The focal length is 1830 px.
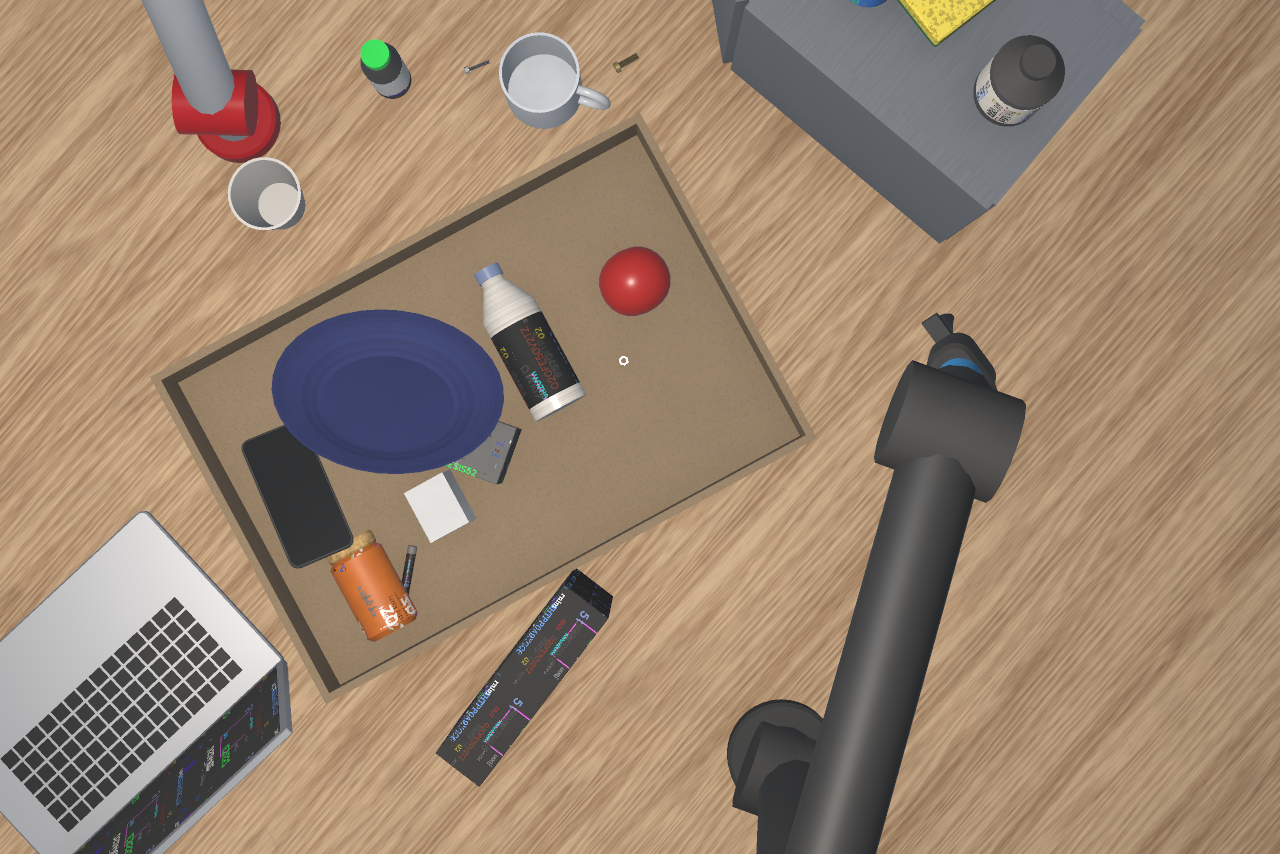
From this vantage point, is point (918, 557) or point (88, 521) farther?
point (88, 521)

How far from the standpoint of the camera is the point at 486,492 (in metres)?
2.042

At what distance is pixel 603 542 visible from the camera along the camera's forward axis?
6.667 feet

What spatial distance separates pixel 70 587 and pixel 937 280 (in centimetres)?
102.3

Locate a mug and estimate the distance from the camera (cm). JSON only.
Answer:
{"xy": [545, 81], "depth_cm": 204.8}

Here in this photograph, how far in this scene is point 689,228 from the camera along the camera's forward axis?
2.023 metres

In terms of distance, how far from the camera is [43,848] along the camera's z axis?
6.651 ft

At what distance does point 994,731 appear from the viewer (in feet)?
6.693

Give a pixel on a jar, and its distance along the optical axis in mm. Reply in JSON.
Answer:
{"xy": [372, 587], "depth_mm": 1970}

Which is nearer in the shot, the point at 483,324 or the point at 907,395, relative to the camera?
the point at 907,395

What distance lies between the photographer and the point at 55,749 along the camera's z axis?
202.8 centimetres

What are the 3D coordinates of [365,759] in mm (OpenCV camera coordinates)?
(-306, 370, 2040)

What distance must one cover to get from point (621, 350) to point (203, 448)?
47.1 cm

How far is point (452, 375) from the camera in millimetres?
1971

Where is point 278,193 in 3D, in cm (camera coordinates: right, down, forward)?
(-40.4, -26.1, 204.6)

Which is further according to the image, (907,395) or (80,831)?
(80,831)

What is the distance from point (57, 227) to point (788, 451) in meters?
0.853

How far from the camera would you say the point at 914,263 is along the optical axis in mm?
2048

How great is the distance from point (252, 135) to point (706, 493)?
0.615m
